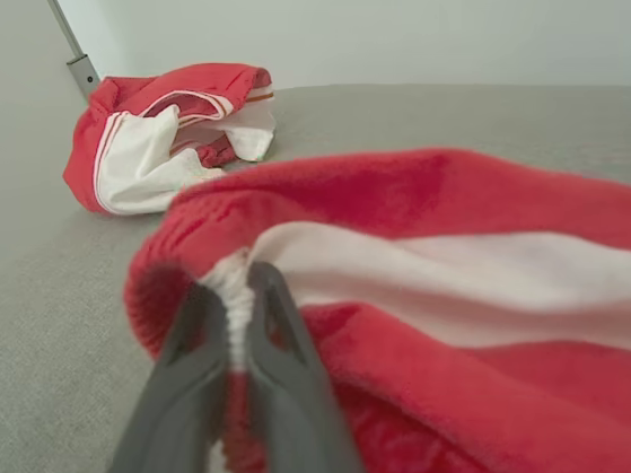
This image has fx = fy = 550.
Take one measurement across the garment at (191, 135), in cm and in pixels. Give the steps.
Physical size ≈ 17.3 cm
Edges: (71, 154), (273, 123)
Size in the image = √((273 − 71)² + (154 − 123)²) = 204 px
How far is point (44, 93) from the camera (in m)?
1.057
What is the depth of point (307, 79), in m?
0.799
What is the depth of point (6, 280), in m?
0.451
